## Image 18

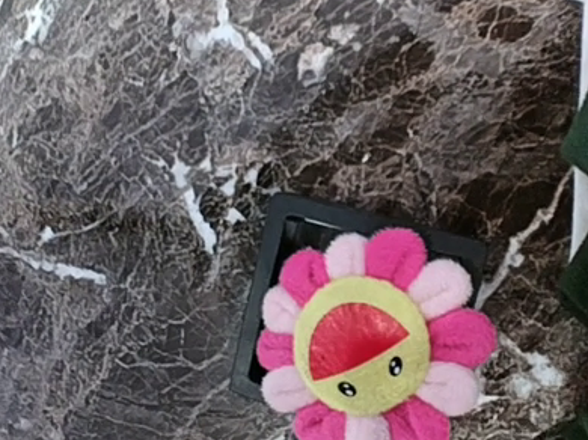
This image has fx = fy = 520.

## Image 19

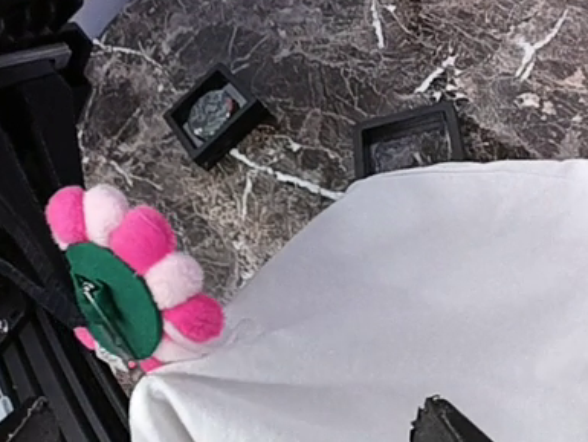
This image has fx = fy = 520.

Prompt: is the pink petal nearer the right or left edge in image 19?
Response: left

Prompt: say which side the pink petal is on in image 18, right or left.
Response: right

